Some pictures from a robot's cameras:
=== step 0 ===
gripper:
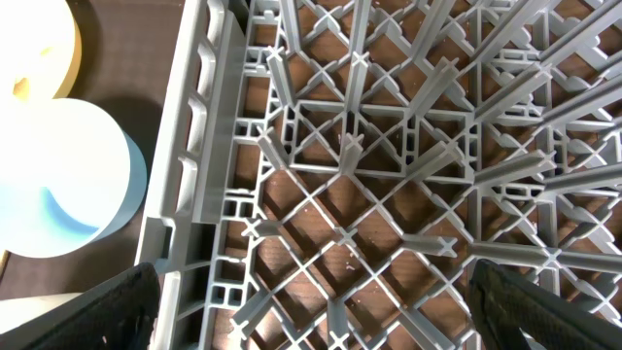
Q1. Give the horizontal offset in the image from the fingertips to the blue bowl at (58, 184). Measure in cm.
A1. Approximately 22.2 cm left.

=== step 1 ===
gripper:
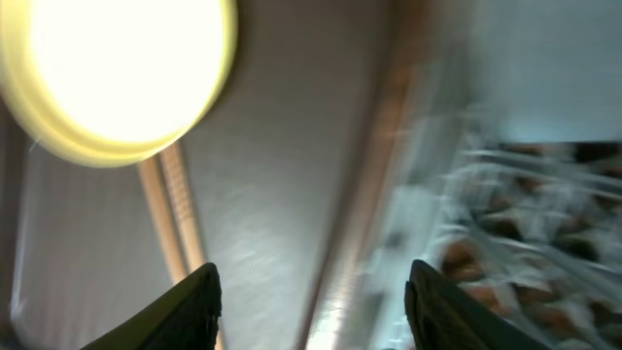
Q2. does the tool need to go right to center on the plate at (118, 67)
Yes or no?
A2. No

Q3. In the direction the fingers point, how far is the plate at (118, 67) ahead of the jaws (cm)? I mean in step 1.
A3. 19.5 cm from the fingertips.

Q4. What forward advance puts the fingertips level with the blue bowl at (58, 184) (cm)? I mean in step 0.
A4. Looks like 17.4 cm.

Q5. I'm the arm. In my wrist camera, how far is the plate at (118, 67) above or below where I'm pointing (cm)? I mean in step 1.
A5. It's 4.4 cm up.

